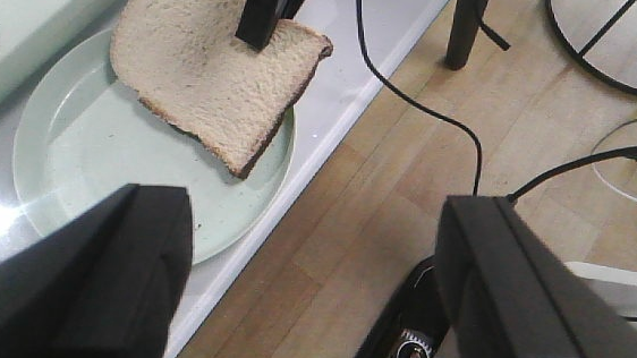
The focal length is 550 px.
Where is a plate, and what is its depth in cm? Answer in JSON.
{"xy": [87, 141], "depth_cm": 38.4}
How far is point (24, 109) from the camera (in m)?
0.374
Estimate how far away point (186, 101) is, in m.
0.373
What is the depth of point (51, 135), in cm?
38.3
